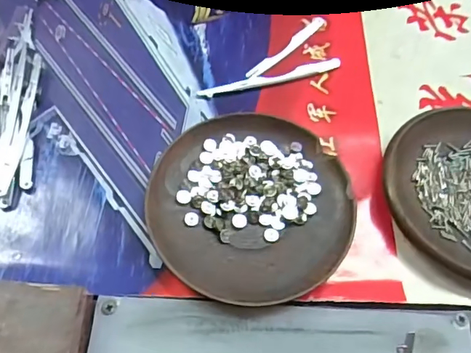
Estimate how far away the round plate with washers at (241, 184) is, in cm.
27.5
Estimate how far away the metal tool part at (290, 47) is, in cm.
34.2
